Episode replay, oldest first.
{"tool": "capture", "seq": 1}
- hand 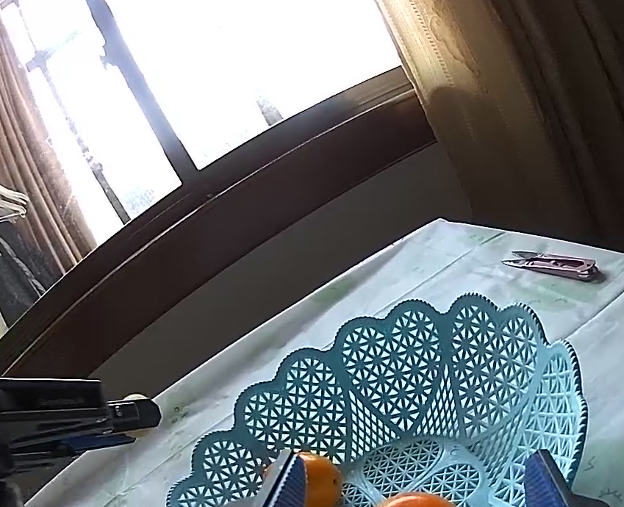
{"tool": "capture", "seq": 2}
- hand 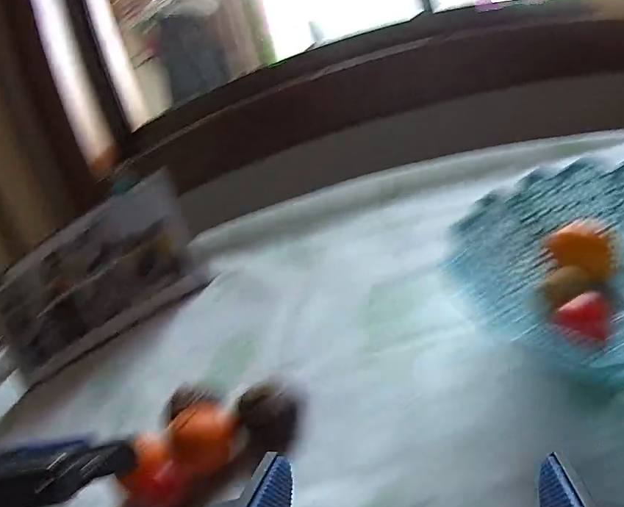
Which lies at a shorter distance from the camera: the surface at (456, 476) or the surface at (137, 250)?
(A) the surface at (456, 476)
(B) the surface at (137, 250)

A

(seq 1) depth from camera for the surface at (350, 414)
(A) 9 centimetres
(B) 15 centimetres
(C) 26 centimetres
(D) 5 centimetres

C

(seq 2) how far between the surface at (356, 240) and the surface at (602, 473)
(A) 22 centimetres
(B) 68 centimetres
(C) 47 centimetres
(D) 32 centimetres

D

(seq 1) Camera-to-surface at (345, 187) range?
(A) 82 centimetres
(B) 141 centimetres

A

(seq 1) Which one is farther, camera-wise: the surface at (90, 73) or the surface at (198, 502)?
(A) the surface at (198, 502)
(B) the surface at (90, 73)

B

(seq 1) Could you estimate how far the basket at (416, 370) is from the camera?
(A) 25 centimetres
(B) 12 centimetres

A

